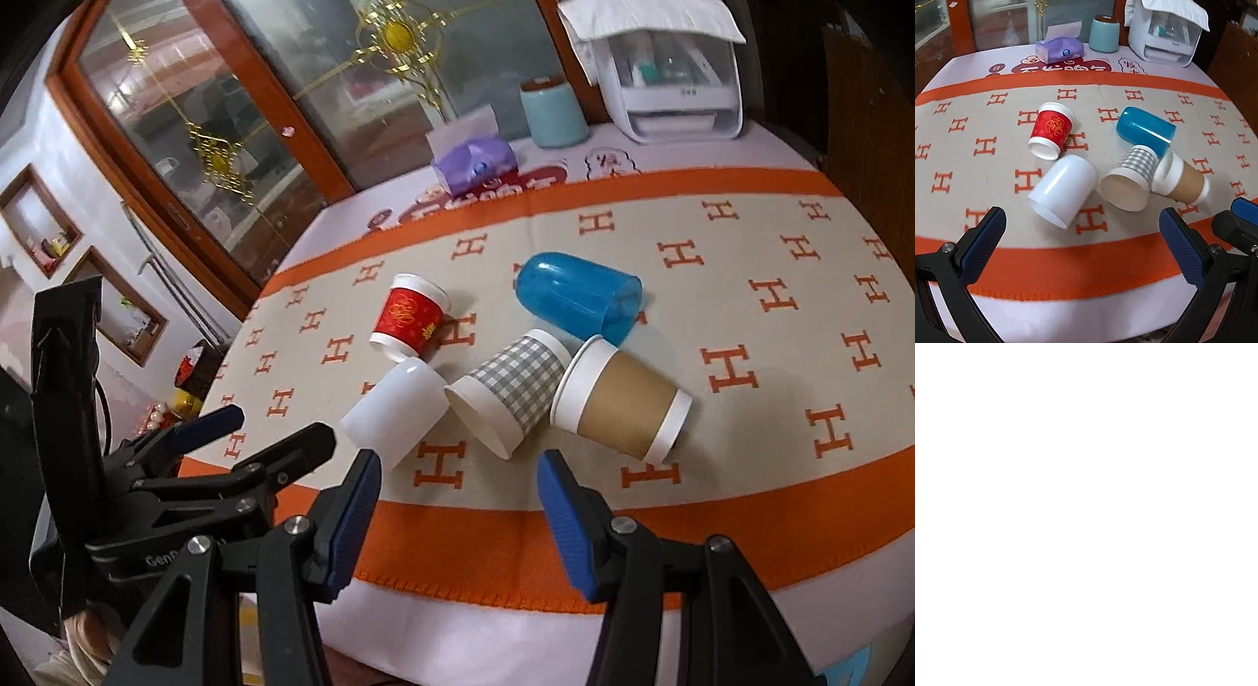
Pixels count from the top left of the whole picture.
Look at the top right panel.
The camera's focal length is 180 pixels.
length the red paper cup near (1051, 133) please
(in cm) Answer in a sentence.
From one end to the other, the red paper cup near (1051, 133) is roughly 9.8 cm.
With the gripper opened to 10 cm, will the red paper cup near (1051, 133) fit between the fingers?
yes
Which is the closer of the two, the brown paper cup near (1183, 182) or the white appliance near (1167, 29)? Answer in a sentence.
Of the brown paper cup near (1183, 182) and the white appliance near (1167, 29), nearest the camera position is the brown paper cup.
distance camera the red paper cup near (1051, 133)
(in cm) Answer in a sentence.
The distance from the camera to the red paper cup near (1051, 133) is 27.5 cm.
